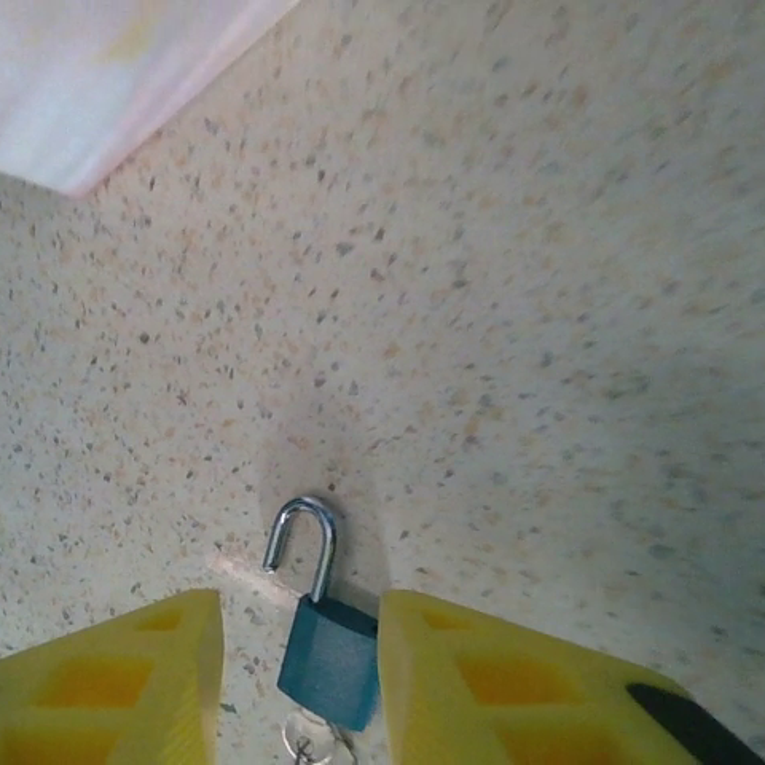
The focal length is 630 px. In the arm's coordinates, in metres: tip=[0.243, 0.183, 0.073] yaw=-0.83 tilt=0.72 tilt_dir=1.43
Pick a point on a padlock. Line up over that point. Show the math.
Padlock: at (332, 654)
Going straight down, the gripper lands at: (428, 551)
Offset right in the picture ≈ -0.021 m
Offset up in the picture ≈ -0.024 m
Picture right, in the arm's axes = (cos(yaw), sin(yaw)) = (cos(-0.83), sin(-0.83)) = (0.675, -0.738)
Picture up, in the arm's axes = (-sin(yaw), cos(yaw)) = (0.738, 0.675)
Move = offset right × picture right + offset up × picture up = -0.021 × (0.675, -0.738) + (-0.024) × (0.738, 0.675) = (-0.032, -0.001) m
Goal = tip + move = (0.243, 0.183) + (-0.032, -0.001) = (0.211, 0.182) m
Length of the move = √((-0.032)² + (-0.001)²) = 0.032 m
Lined up before moving (within 0.02 m)? 0.032 ≥ 0.02, so no
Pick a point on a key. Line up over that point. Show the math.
Key: at (313, 741)
Going straight down, the gripper lands at: (428, 551)
Offset right in the picture ≈ -0.032 m
Offset up in the picture ≈ -0.052 m
Picture right, in the arm's axes = (cos(yaw), sin(yaw)) = (cos(-0.83), sin(-0.83)) = (0.675, -0.738)
Picture up, in the arm's axes = (-sin(yaw), cos(yaw)) = (0.738, 0.675)
Move = offset right × picture right + offset up × picture up = -0.032 × (0.675, -0.738) + (-0.052) × (0.738, 0.675) = (-0.060, -0.011) m
Goal = tip + move = (0.243, 0.183) + (-0.060, -0.011) = (0.183, 0.172) m
Length of the move = √((-0.060)² + (-0.011)²) = 0.061 m
Lined up before moving (within 0.02 m)? 0.061 ≥ 0.02, so no
